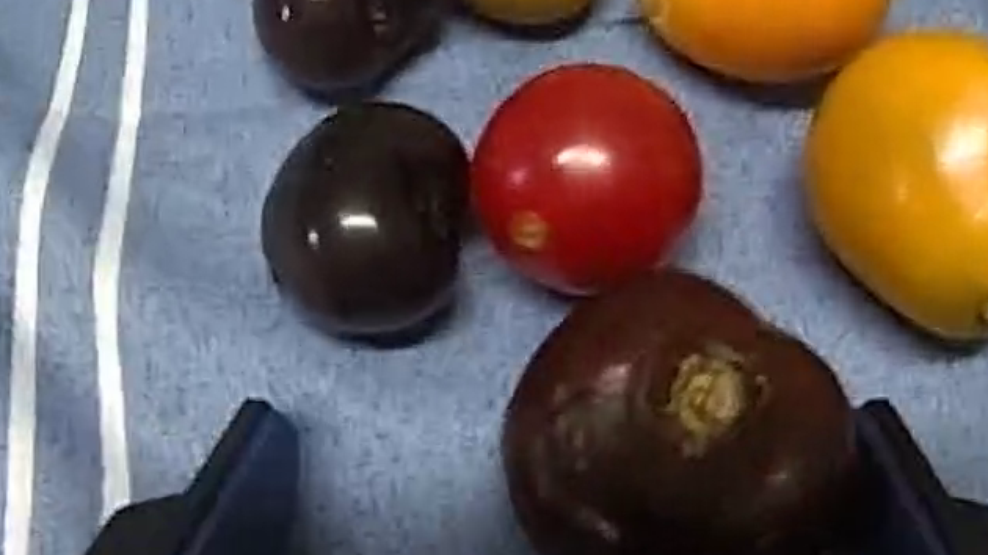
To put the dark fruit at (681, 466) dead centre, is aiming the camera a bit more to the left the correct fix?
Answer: No
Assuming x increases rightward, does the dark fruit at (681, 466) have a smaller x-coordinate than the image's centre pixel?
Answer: No
